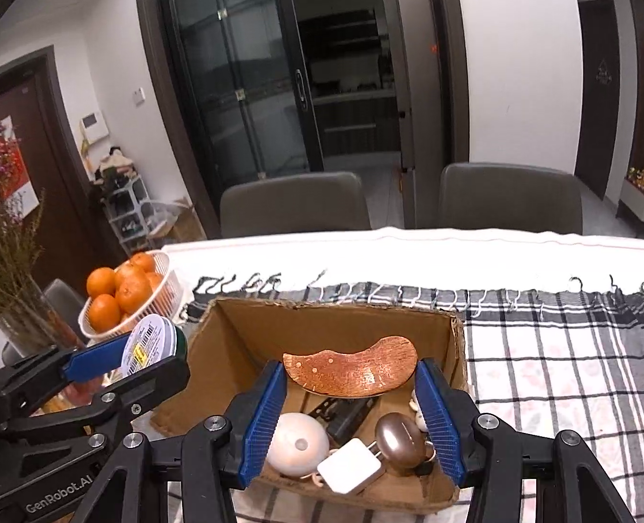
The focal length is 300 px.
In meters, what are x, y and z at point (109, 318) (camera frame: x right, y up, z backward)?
(-0.381, -0.088, -0.417)

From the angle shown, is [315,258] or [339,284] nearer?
[339,284]

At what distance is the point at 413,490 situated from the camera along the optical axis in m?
0.215

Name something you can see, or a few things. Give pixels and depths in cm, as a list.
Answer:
- curved copper-brown plate (349, 371): 11.2 cm
- cardboard box (229, 342): 30.1 cm
- table (392, 246): 55.8 cm
- white square adapter (349, 471): 22.6 cm
- checked cloth (560, 366): 27.6 cm

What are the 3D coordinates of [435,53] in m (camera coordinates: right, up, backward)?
(0.518, 1.046, -1.111)

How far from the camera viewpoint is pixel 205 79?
132.1cm

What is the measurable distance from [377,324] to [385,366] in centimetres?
13.4

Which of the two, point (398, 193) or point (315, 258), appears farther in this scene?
point (398, 193)

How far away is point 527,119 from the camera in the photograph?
0.984 m

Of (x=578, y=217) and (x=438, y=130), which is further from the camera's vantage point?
(x=438, y=130)

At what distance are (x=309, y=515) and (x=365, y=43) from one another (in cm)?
366.8

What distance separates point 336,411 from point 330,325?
11.1 centimetres

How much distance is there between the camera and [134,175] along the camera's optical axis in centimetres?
155.8

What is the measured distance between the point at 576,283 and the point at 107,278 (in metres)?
0.921

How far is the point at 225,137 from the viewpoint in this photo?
1.535 m

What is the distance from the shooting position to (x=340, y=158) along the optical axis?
334.2cm

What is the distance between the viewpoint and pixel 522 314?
359 millimetres

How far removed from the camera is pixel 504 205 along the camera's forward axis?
1.828ft
